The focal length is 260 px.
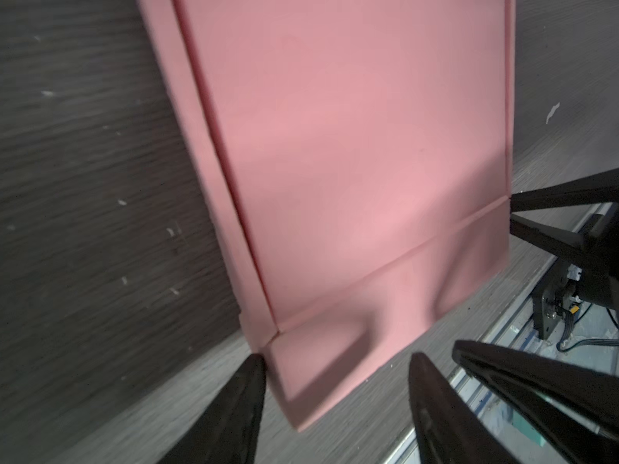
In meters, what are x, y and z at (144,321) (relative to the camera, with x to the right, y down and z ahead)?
(-0.061, 0.031, 0.105)

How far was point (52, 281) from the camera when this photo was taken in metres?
0.09

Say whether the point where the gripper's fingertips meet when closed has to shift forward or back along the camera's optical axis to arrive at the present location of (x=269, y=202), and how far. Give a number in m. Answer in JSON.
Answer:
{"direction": "back", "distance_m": 0.020}

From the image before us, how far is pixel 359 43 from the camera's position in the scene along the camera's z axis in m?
0.08

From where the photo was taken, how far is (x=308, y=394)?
0.10 meters

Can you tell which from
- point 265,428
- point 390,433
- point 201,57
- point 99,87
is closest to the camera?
point 201,57

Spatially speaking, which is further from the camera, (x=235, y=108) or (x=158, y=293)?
(x=158, y=293)

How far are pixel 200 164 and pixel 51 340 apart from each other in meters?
0.08

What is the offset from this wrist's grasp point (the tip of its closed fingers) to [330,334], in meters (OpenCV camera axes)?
(-0.001, -0.013, -0.001)

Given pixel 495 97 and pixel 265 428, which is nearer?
pixel 495 97

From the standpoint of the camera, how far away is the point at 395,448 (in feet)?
0.64

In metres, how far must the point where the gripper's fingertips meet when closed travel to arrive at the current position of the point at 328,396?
0.01

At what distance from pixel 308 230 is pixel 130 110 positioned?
0.07 m

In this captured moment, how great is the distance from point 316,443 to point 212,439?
0.11 metres

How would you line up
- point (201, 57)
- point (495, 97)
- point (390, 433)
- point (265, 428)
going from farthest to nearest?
point (390, 433), point (265, 428), point (495, 97), point (201, 57)

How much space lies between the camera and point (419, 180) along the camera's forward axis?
0.10 m

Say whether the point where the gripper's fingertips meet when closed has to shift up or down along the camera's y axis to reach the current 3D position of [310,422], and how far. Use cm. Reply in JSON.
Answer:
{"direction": "down", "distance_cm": 1.8}

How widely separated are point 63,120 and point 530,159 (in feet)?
1.04

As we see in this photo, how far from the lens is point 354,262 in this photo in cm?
9.4

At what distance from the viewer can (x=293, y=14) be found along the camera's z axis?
2.71 inches

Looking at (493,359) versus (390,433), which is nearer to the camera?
(493,359)

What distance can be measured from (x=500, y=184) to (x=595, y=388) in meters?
0.09

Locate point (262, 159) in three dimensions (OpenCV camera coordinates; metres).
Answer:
(-0.012, -0.019, 0.072)

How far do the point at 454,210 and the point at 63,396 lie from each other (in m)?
0.16

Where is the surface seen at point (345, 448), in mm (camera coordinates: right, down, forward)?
(24, 129, 169)

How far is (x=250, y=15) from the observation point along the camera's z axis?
0.06 meters

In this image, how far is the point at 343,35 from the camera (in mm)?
76
